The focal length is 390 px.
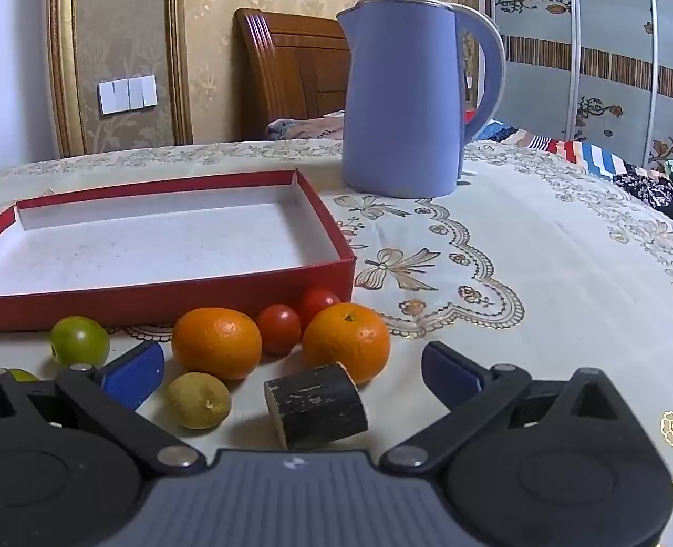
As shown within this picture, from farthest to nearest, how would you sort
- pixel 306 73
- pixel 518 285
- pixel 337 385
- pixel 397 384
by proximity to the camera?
1. pixel 306 73
2. pixel 518 285
3. pixel 397 384
4. pixel 337 385

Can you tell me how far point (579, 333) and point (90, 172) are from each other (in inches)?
25.70

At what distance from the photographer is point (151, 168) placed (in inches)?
20.78

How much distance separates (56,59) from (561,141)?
2.484 m

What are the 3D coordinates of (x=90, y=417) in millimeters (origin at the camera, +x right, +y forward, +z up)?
(-47, 62, -29)

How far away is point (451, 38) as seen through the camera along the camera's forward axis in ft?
1.238

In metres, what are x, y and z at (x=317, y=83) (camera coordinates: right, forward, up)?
(-0.059, 1.366, 0.717)

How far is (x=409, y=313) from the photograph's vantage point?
0.248 meters

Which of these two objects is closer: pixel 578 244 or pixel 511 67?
pixel 578 244

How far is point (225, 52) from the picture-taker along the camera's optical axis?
3.697ft

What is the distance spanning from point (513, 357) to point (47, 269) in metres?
0.358

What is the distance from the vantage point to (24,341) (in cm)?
19.3

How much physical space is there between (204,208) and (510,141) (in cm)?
192.9

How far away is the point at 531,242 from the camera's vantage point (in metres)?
0.347

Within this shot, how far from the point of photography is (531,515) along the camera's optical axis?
0.141 feet

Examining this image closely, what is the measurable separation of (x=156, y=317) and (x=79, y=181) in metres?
0.407

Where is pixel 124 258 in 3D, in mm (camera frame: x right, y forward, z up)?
(-175, 291, 11)

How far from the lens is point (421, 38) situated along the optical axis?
0.366 m

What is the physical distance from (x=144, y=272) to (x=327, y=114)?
1.253 m

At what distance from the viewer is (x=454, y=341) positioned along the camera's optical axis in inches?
8.82

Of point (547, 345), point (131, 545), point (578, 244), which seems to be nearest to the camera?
point (131, 545)

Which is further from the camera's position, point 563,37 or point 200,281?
point 563,37

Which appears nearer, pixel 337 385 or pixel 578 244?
pixel 337 385
